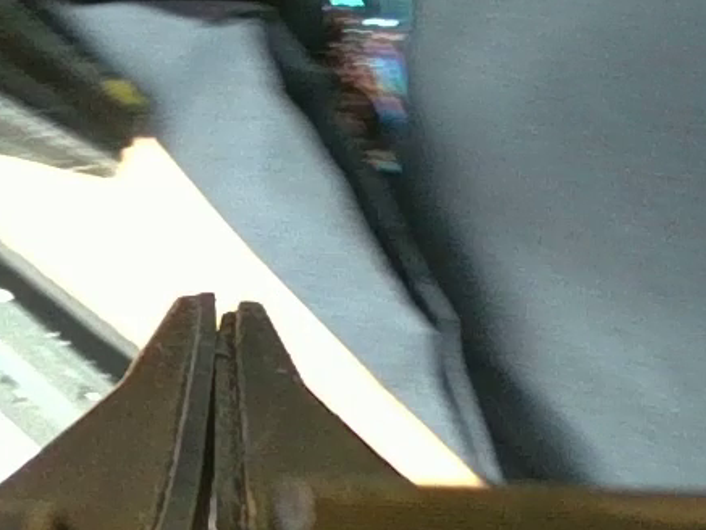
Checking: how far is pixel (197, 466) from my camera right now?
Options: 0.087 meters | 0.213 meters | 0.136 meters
0.087 meters
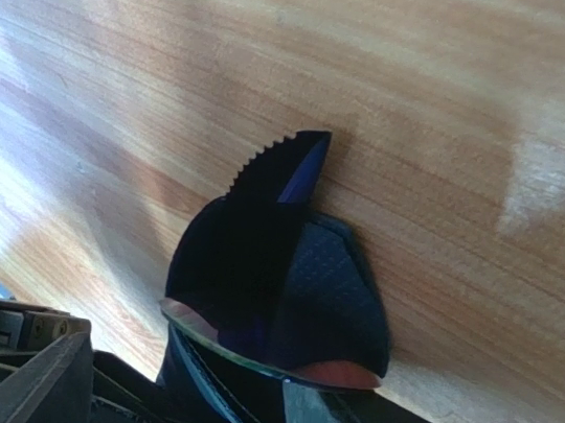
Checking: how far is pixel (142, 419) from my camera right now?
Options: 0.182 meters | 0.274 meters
0.182 meters
